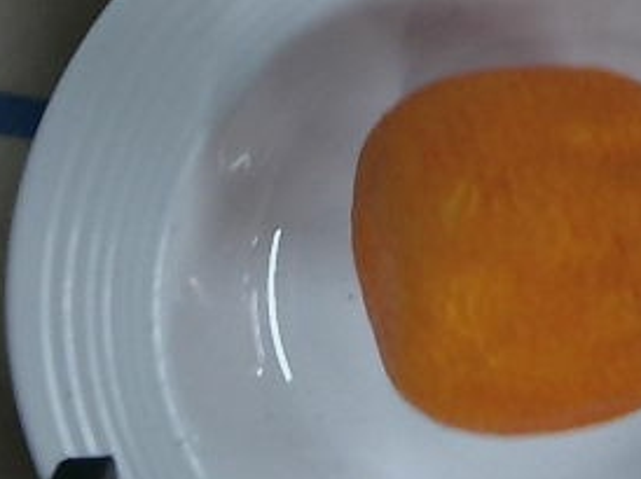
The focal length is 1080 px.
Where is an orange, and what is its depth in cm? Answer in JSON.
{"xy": [553, 248], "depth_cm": 18.0}
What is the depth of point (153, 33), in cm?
20.8
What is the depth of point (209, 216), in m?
0.227
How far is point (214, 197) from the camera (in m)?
0.226
